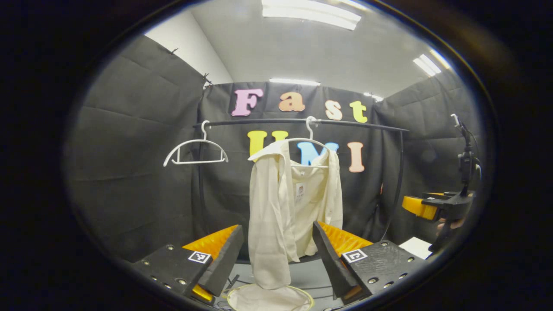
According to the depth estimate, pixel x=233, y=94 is 114.2 centimetres from the camera.
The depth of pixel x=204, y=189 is 100.8 centimetres.
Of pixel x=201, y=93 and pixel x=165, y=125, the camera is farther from pixel x=201, y=93.
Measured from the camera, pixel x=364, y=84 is 213.6 centimetres away.
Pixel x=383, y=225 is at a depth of 90.3 centimetres.
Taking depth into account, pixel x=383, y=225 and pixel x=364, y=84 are 298.0 centimetres apart.
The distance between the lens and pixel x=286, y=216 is 40.0 centimetres.
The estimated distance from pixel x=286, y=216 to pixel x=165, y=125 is 102.9 centimetres.
